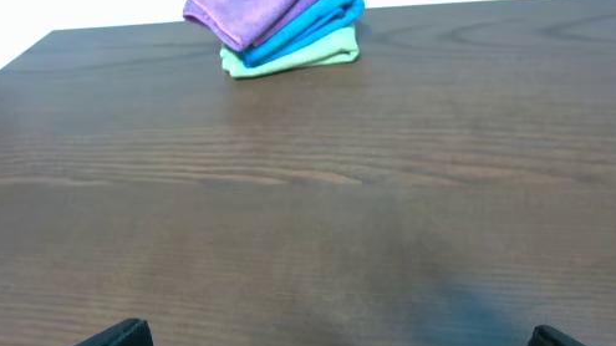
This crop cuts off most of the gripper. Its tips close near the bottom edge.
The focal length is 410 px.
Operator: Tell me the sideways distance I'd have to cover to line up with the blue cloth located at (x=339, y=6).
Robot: 0.004 meters to the right
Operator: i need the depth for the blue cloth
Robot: 0.442 meters
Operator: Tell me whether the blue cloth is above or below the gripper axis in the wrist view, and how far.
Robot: 0.068 meters up
